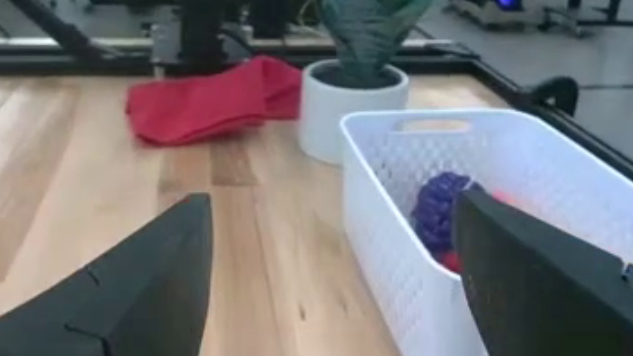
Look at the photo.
Measured sideways from the fingers, the position of the white bin seen at [499, 146] is 0.153 meters to the right.
Measured sideways from the fingers, the position of the potted plant seen at [374, 8] is 0.067 meters to the right.
Projected onto the approach axis, the distance from the fingertips to the potted plant seen at [374, 8] comes to 0.378 meters.
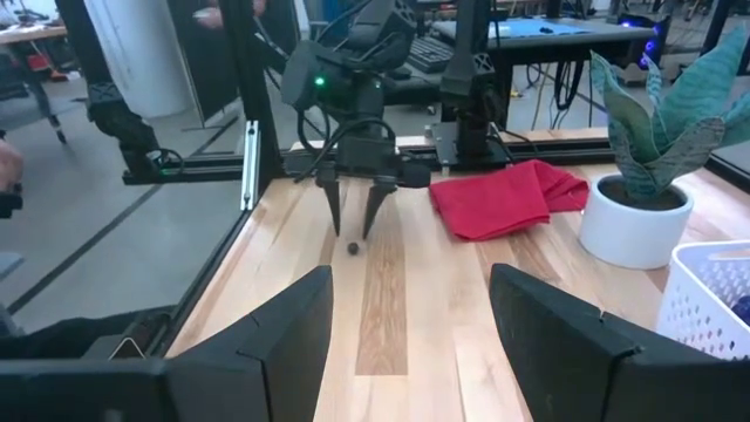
Measured sideways from the fingers, the position of the white bin seen at [709, 267] is 0.275 meters to the right.
Measured sideways from the fingers, the position of the potted plant seen at [639, 206] is 0.278 meters to the right.
Projected onto the approach axis, the distance from the fingertips to the white bin seen at [709, 267] comes to 0.190 meters.
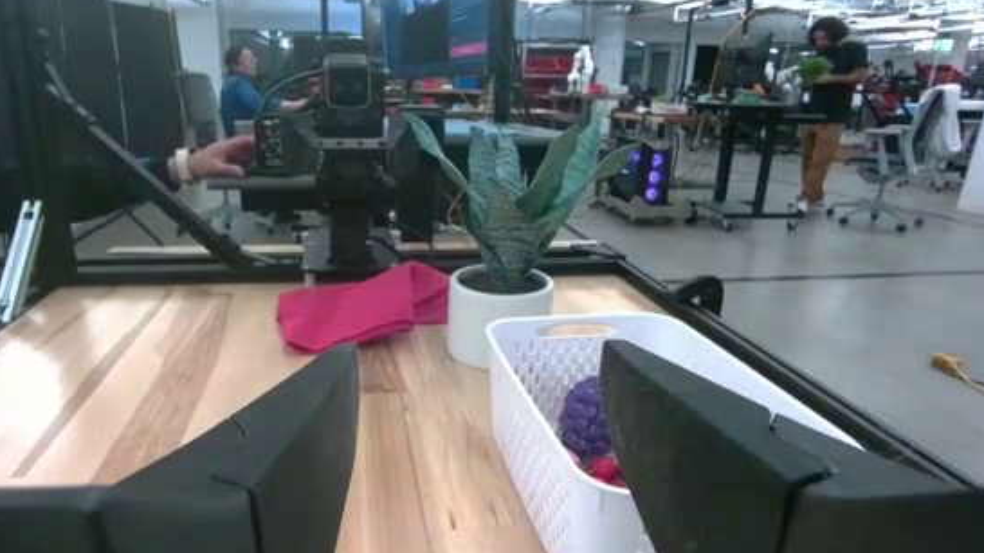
Measured sideways from the fingers, the position of the white bin seen at [586, 519] is 0.063 meters to the right.
Measured sideways from the fingers, the position of the potted plant seen at [518, 213] is 0.065 meters to the right.
Projected onto the approach axis, the distance from the fingertips to the white bin seen at [586, 519] comes to 0.111 meters.
